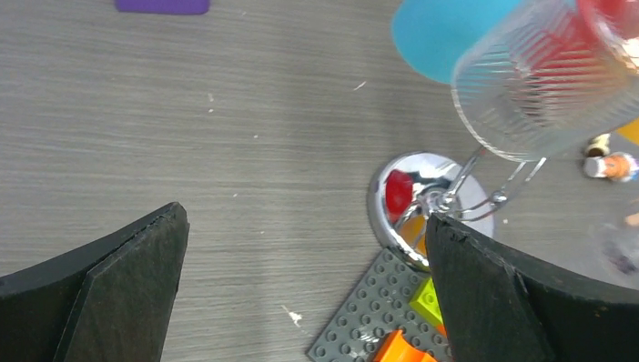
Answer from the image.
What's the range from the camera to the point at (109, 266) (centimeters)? 9.1
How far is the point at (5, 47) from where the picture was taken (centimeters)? 38.7
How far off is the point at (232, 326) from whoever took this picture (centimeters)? 33.3
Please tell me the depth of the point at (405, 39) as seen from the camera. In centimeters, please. 27.7
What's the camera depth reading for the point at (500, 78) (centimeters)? 16.1
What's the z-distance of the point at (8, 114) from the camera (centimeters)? 35.9
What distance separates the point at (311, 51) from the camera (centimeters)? 50.3
